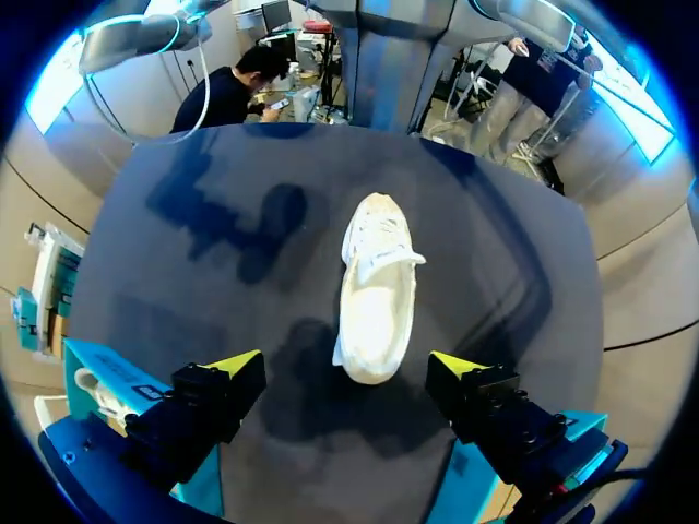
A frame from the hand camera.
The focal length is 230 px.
Q: What's the spatial distance between the point at <191, 195> and the point at <522, 178> in centimeters?
A: 85.5 cm
Q: What's the range from the camera to the point at <464, 342> in centimeters?
A: 34.4 cm
Q: depth of the point at <191, 195>
Use centimeters.
A: 41.5 cm
Q: Need depth of the point at <522, 178> from the camera. Use centimeters.
A: 48.1 cm
